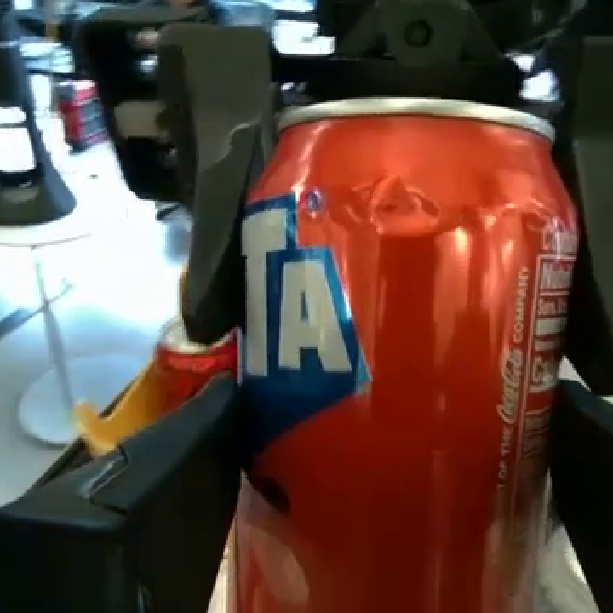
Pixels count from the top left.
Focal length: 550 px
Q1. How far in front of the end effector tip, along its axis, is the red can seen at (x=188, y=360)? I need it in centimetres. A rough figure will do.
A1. Roughly 29 cm

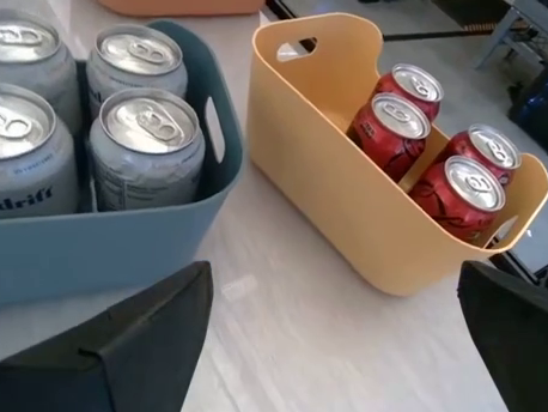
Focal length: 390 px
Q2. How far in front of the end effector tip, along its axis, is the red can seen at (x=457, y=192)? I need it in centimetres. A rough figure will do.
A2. Roughly 18 cm

